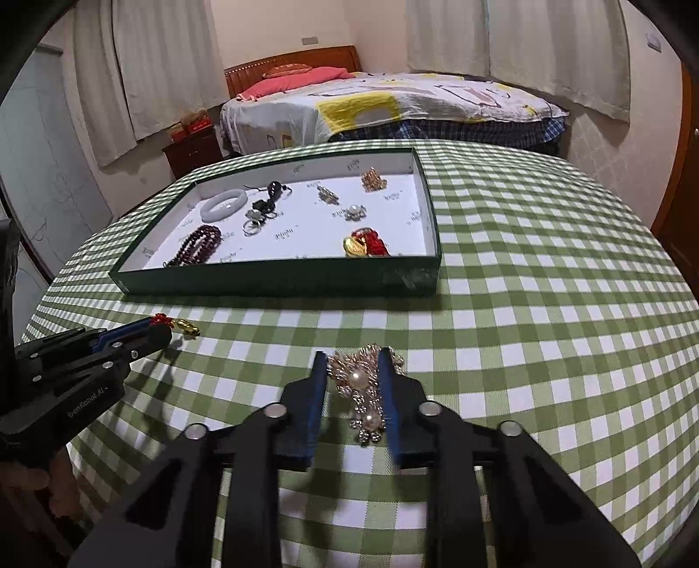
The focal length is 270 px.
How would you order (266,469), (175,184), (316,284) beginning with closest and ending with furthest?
(266,469), (316,284), (175,184)

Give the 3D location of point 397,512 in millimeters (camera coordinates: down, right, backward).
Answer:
(102, 21, -93)

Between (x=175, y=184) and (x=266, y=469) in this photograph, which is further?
(x=175, y=184)

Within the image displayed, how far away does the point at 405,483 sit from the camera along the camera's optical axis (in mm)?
103

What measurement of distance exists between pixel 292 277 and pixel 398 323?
0.077 meters

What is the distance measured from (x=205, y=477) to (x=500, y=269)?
0.216 m

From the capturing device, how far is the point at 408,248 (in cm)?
21.2

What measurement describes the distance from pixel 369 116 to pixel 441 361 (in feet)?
2.053

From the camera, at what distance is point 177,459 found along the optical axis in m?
0.052

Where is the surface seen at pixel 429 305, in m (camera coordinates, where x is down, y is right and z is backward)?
(0.008, 0.051, -0.174)

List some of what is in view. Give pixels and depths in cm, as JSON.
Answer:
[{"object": "gold-and-pearl brooch", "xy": [363, 385], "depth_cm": 12.7}, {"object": "tray", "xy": [271, 275], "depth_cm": 17.8}]

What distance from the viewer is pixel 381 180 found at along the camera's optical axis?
0.950 ft

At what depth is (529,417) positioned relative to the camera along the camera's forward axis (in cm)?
11.1

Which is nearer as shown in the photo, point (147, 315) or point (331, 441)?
point (331, 441)

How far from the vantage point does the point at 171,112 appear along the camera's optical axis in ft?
4.900

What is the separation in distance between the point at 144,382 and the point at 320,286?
6.37 inches

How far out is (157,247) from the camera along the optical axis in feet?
0.932

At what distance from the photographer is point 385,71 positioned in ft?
6.178
